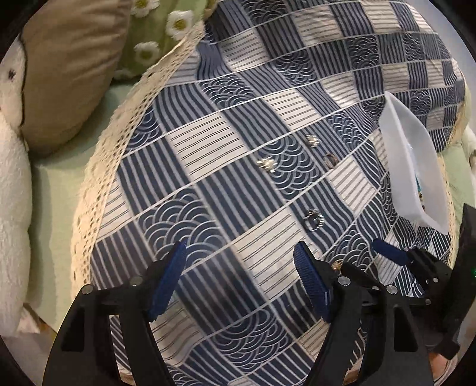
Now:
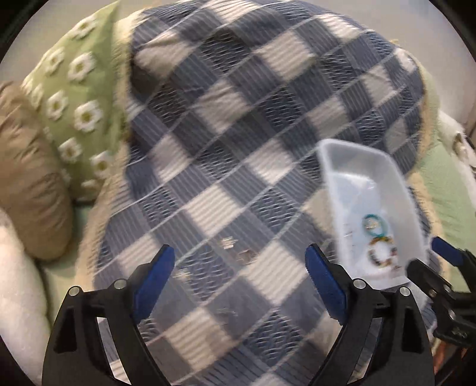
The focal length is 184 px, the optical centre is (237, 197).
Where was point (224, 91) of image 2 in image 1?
[324, 14]
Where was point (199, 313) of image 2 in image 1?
[285, 214]
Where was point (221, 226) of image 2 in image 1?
[302, 125]
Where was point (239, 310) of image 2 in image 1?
[324, 216]
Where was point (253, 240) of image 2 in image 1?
[332, 147]
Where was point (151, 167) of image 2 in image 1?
[221, 54]
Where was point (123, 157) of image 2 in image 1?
[200, 30]
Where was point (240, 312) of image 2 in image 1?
[325, 220]
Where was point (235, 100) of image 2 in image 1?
[331, 25]
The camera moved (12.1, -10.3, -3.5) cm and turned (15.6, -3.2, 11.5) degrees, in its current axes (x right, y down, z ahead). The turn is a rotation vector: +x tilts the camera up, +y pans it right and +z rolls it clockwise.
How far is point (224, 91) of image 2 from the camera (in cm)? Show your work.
In image 1: (324, 14)
Lens distortion: too large to triangulate
Estimated depth ≈ 27.0 cm
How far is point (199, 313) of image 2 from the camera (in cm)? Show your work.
In image 1: (285, 214)
Lens distortion: too large to triangulate
Estimated depth ≈ 21.7 cm
